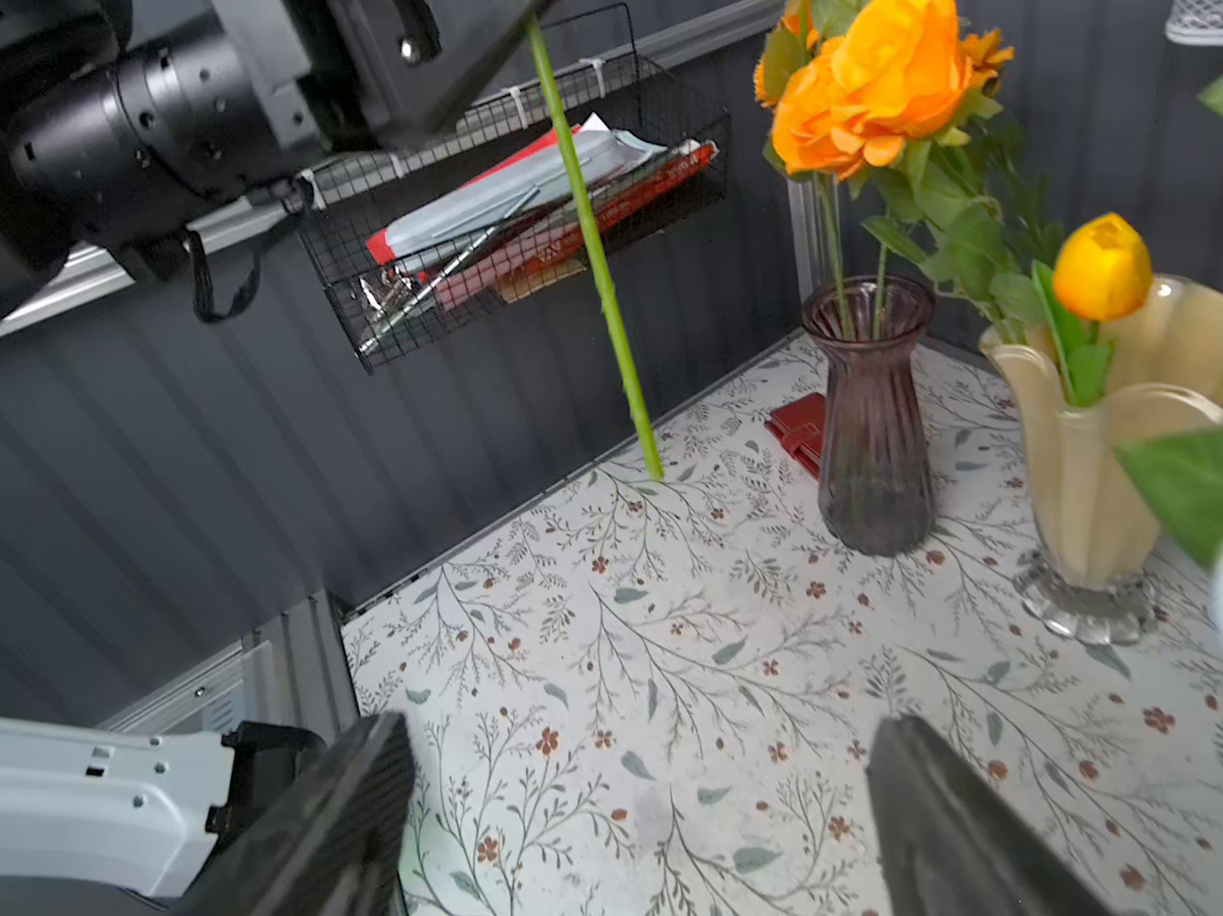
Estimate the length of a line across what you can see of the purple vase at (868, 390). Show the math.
Actual size: about 22.2 cm
Opposite edges: (868, 279), (868, 554)
Apparent size = 554 - 279 = 275 px
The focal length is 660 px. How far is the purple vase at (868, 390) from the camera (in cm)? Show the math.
Depth = focal length * actual size / apparent size = 660 * 22.2 / 275 = 53.3 cm
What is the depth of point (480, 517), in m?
0.794
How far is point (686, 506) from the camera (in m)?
0.690
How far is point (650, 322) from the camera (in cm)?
82.7
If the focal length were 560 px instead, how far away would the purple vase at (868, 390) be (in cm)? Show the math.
Depth = focal length * actual size / apparent size = 560 * 22.2 / 275 = 45.2 cm
